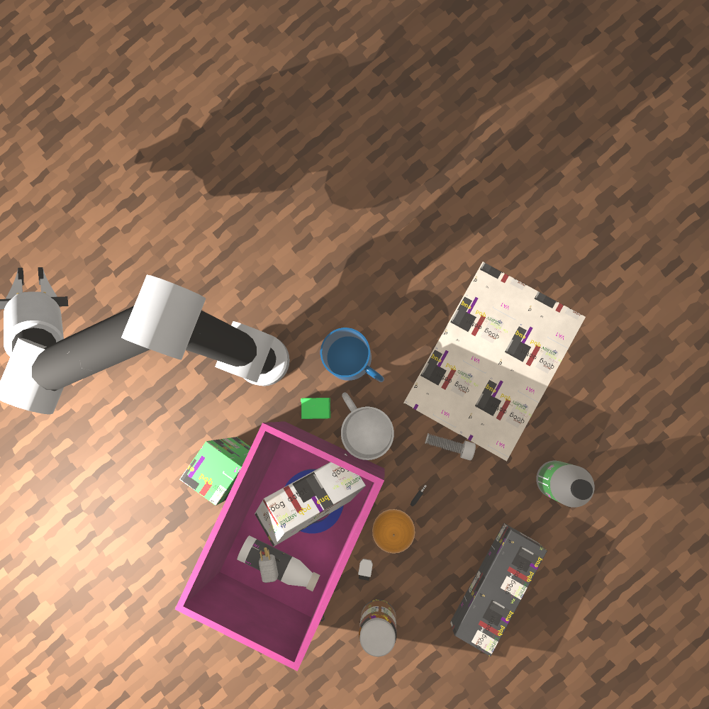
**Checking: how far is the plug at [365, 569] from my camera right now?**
1.180 m from the camera.

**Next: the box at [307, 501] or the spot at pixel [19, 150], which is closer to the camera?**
It looks like the box at [307, 501] is nearer.

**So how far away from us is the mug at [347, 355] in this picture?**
Around 1.221 m.

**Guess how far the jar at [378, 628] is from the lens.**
Roughly 1.064 m.

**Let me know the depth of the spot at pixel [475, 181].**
It's roughly 1.243 m from the lens.

